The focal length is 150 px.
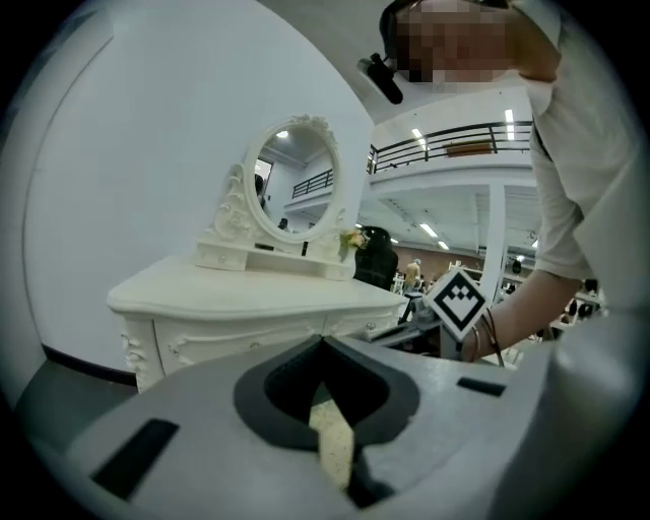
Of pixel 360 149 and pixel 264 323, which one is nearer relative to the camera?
pixel 264 323

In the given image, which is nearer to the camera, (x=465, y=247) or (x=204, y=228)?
(x=204, y=228)

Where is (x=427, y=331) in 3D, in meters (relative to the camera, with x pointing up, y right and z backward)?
(-0.091, 0.129, -0.160)

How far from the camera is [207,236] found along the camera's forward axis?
1.623 feet

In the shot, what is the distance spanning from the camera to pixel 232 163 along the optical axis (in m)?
0.501

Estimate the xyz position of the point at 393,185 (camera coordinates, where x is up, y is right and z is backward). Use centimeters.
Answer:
(148.5, 138.9, -274.6)

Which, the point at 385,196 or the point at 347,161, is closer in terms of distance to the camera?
the point at 347,161

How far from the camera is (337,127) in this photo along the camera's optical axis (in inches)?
29.45

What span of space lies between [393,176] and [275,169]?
2902 millimetres

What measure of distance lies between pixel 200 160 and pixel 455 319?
2.678 feet

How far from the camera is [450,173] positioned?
1.828 metres

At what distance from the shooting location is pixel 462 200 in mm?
2409

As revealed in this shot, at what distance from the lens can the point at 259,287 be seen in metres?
0.385

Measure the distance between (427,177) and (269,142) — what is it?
2.722 metres

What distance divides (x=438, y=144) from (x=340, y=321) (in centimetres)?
367.3

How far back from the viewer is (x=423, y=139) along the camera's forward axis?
7.713 feet

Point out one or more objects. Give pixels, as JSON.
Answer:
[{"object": "cream seat", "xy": [330, 439]}]

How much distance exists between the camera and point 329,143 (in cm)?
73.3
